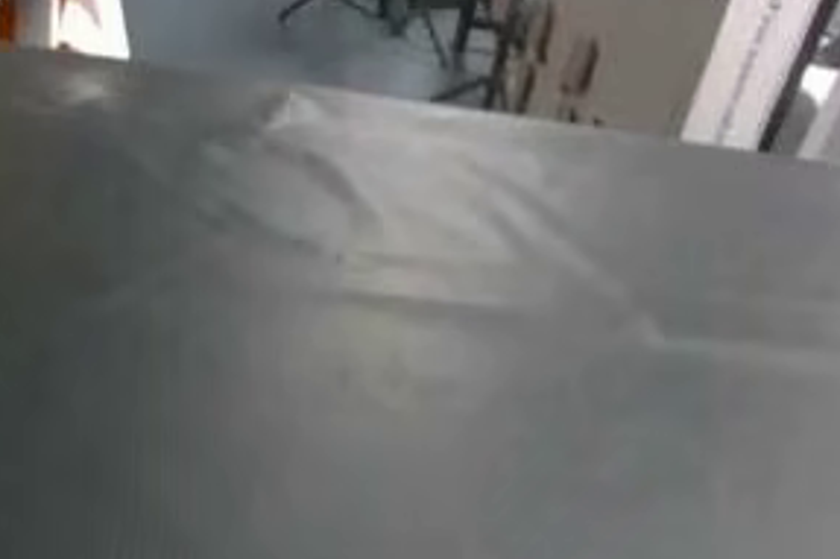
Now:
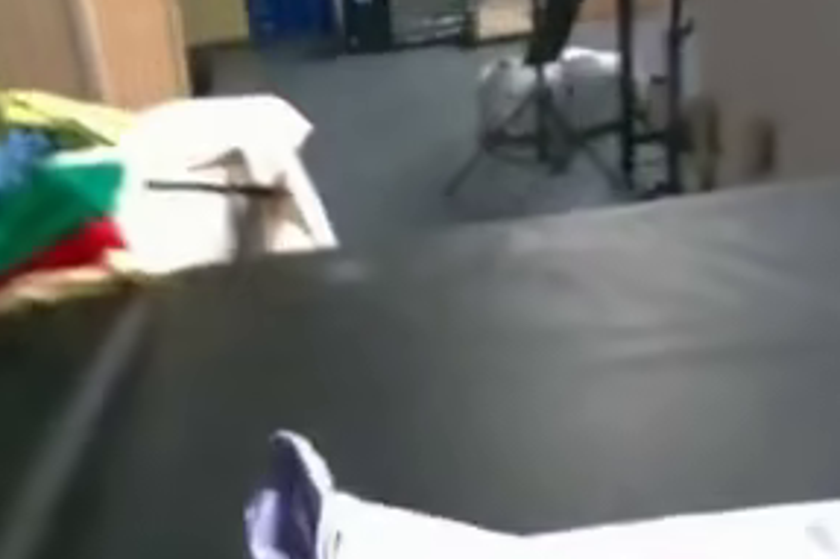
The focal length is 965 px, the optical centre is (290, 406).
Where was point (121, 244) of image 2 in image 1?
out of view
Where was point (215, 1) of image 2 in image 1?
out of view
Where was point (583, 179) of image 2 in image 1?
[414, 49]
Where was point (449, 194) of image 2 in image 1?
[281, 22]
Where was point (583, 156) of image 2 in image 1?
[421, 24]
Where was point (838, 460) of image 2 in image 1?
[551, 476]
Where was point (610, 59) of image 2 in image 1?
out of view
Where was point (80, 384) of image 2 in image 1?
out of view
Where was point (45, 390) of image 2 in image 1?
out of view
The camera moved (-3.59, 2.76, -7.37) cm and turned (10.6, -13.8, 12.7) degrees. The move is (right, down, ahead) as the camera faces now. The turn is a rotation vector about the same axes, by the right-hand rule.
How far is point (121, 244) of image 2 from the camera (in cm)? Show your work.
Same point in image 1: out of view, so can't triangulate
Depth by eye ≈ 62.6 cm
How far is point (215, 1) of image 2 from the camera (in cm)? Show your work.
Same point in image 1: out of view, so can't triangulate
Depth by eye ≈ 700.2 cm
